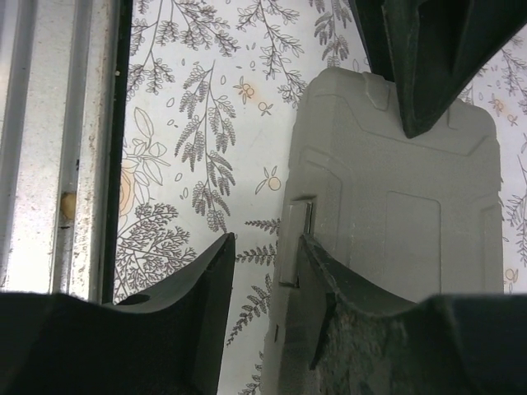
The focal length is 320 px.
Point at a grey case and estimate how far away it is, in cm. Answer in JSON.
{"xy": [405, 210], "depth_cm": 16.2}
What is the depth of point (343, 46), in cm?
23.3
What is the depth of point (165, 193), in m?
0.186
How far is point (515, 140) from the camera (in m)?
0.250
